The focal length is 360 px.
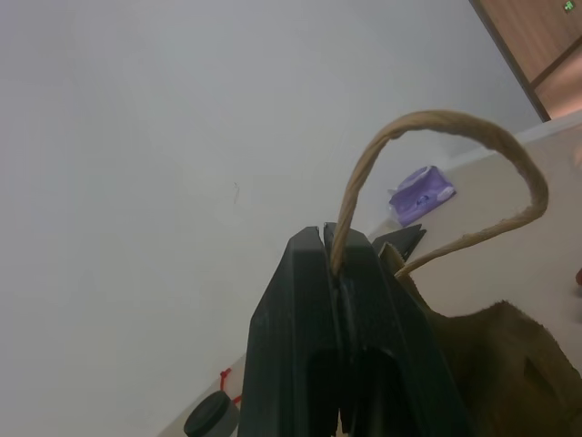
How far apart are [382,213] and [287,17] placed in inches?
19.36

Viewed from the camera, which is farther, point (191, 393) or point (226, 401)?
point (191, 393)

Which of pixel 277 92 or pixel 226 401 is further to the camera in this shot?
pixel 277 92

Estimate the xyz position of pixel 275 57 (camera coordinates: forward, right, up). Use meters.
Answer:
(0.788, -0.035, 0.356)

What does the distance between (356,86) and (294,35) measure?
18.3 cm

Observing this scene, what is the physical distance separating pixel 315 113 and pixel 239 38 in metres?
0.227

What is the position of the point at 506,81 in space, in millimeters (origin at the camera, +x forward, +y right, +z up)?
(1056, 639, 409)

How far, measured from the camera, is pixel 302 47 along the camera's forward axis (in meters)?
0.811

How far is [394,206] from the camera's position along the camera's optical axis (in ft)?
2.354

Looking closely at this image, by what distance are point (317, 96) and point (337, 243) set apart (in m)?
0.789

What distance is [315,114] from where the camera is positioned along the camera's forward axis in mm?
797

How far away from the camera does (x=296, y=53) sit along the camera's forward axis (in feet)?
2.642

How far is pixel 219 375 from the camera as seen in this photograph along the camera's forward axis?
0.633m

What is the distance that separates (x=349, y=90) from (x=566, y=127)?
0.428 m

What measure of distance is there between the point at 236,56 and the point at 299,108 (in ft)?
0.566

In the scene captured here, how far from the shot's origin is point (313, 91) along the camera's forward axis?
0.804 meters

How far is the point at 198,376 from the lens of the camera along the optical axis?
62.1 cm

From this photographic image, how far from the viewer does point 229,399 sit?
0.485 meters

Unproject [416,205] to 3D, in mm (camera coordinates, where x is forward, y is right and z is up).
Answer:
(693, 242, 27)

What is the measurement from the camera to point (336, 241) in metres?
0.071
